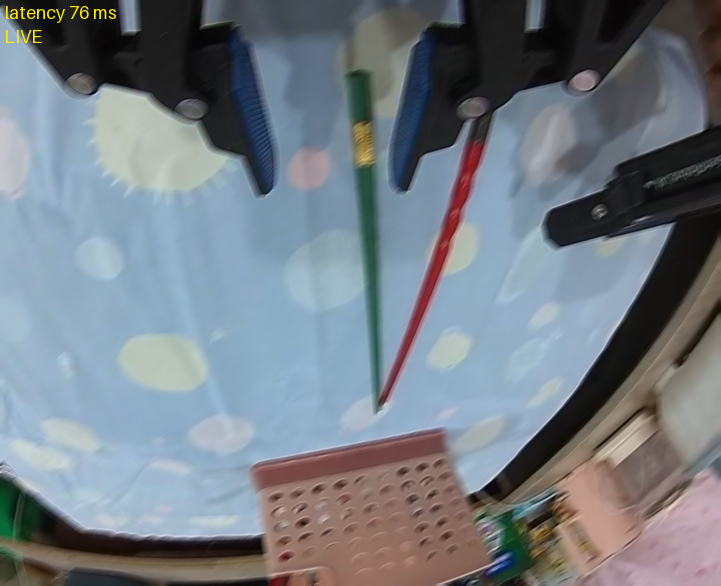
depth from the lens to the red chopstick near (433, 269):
21.0 centimetres.
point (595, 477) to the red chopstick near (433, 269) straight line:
76.4 centimetres.
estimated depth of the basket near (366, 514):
27.8 centimetres.
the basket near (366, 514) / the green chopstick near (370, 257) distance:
22.0 centimetres.
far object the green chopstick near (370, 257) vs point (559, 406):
Point (559, 406).
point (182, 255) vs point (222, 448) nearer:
Point (182, 255).
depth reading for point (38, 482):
25.4 centimetres.
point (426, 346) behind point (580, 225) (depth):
11.0 centimetres.
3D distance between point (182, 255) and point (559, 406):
46.7 centimetres.
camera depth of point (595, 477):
64.0 centimetres.
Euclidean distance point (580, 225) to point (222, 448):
28.0 centimetres.
